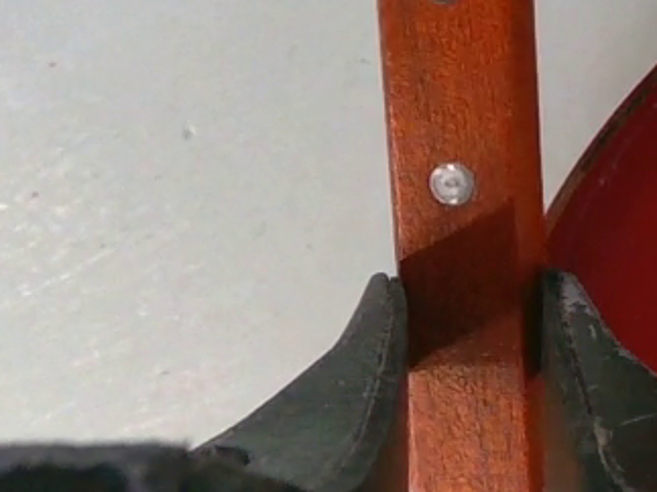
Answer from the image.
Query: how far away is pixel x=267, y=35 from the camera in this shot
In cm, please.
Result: 20.6 cm
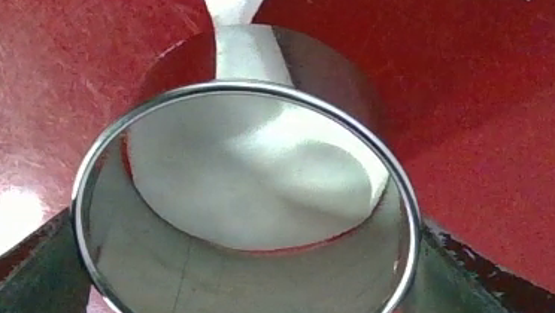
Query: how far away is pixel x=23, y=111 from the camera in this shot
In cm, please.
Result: 18.7 cm
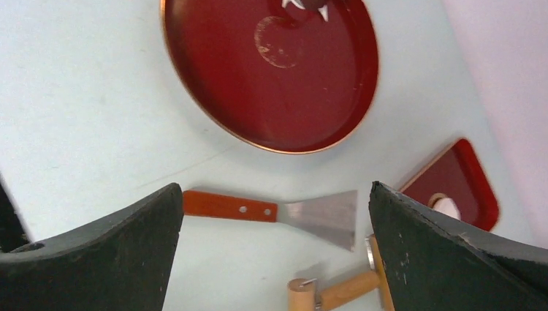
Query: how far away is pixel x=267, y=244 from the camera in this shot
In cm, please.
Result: 36.9 cm
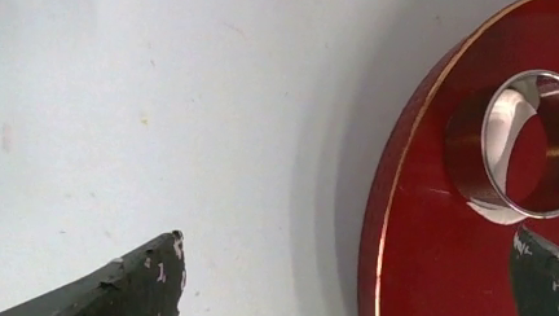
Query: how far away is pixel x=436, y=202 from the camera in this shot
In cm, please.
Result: 27.3 cm
